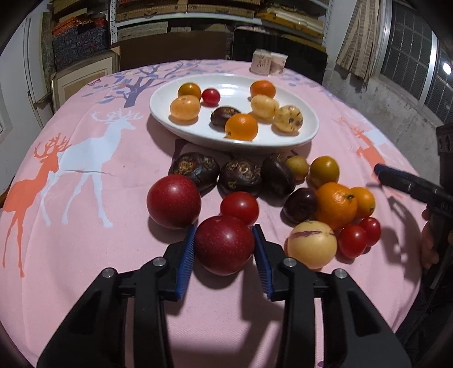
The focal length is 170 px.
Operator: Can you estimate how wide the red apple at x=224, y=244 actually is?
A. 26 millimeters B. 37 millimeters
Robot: B. 37 millimeters
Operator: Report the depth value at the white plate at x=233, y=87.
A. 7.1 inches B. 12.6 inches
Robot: B. 12.6 inches
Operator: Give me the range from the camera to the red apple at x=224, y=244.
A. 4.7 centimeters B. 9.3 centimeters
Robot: B. 9.3 centimeters
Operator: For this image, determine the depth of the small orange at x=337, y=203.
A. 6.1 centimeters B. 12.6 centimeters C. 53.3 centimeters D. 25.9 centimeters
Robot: B. 12.6 centimeters
